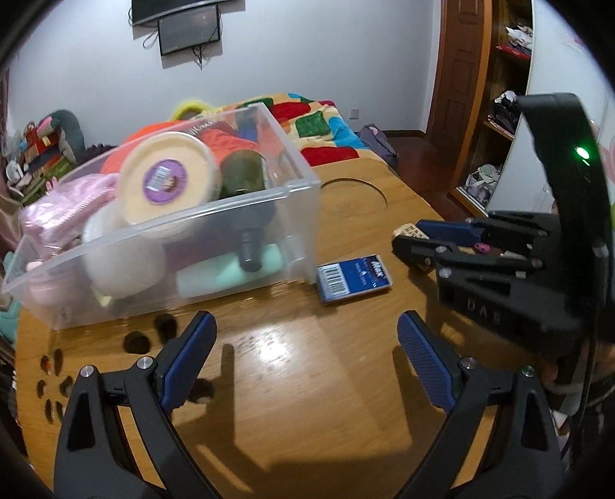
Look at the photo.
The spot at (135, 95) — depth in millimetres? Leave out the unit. 1014
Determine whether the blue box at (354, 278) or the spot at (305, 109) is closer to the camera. blue box at (354, 278)
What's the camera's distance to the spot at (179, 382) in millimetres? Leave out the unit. 65
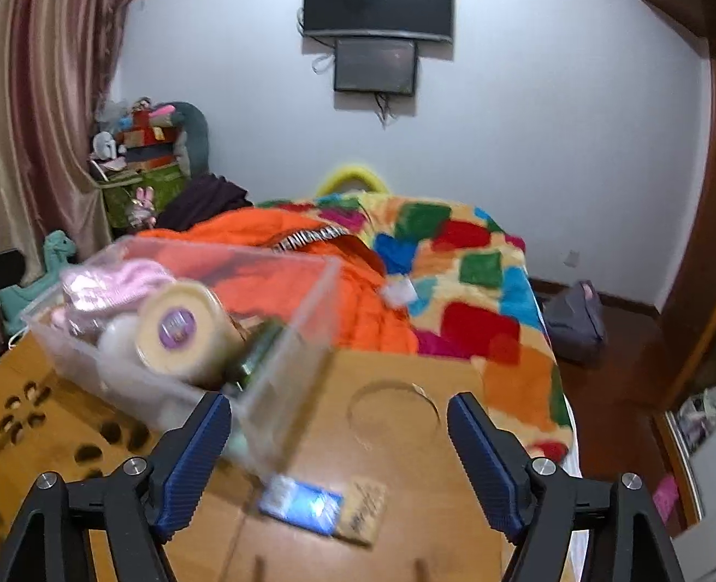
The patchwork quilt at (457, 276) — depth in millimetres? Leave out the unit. 698
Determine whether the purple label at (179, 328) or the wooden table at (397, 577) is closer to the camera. wooden table
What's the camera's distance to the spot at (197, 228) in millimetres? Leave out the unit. 426
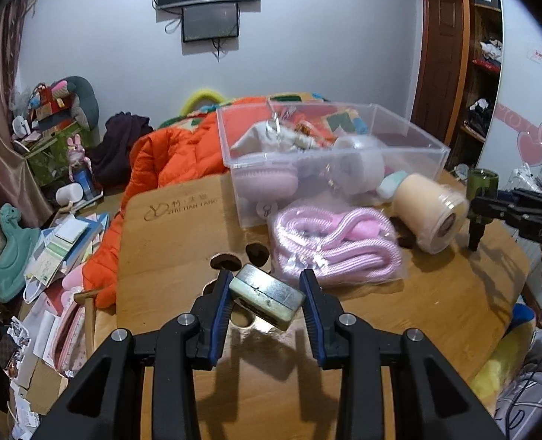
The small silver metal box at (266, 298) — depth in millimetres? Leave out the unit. 99
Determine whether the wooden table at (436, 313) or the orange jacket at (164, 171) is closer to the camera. wooden table
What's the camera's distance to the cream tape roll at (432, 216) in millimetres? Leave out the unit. 165
